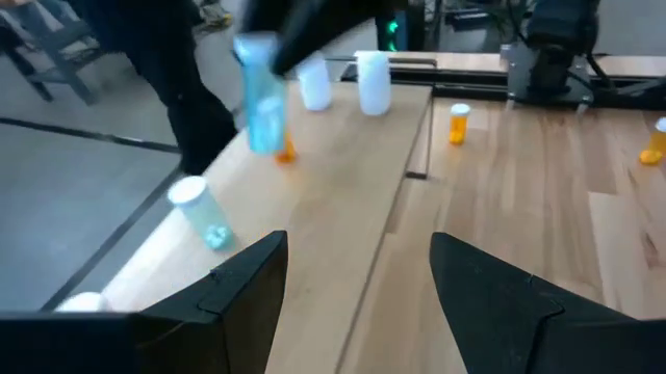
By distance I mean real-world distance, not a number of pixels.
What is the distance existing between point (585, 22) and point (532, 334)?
600 millimetres

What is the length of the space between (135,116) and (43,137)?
0.720 m

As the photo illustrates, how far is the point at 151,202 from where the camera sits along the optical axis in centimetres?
181.3

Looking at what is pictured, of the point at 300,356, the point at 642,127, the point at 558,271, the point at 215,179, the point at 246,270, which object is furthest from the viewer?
the point at 642,127

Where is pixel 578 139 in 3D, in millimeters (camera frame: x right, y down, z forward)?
(367, -76, 504)

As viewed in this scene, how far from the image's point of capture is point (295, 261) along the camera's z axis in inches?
10.03

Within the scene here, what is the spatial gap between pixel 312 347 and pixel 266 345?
0.138 meters

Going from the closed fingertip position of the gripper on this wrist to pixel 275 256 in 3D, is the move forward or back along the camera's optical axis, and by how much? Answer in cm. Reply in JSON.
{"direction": "back", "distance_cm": 2.3}

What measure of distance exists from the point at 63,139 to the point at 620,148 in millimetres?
3125

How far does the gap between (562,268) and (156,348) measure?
1.427 ft

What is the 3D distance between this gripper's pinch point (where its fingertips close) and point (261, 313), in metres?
0.043

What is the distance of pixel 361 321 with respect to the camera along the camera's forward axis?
36.3 centimetres

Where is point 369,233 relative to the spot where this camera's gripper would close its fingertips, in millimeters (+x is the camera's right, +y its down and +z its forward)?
(17, 15, 152)

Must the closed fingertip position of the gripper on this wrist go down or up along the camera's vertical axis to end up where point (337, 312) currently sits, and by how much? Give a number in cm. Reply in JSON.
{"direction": "down", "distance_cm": 6.1}

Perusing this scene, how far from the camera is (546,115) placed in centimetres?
55.1

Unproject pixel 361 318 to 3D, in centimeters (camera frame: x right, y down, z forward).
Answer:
(2.9, 14.0, 36.6)

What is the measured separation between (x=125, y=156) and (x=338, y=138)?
2.275 m

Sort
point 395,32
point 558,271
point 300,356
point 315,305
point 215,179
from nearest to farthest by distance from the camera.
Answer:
point 300,356, point 315,305, point 215,179, point 558,271, point 395,32

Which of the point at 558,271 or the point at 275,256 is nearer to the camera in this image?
the point at 275,256

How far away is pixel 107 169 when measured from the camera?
6.843 ft

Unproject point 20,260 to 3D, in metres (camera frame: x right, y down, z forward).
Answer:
(-1.573, 0.352, 1.667)

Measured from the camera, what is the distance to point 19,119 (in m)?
2.798

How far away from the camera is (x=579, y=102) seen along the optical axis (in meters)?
0.531

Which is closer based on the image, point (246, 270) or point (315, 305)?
point (246, 270)

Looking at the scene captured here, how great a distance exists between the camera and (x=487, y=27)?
2230 mm

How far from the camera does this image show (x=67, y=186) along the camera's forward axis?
203.2cm

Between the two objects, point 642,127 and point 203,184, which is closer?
point 203,184
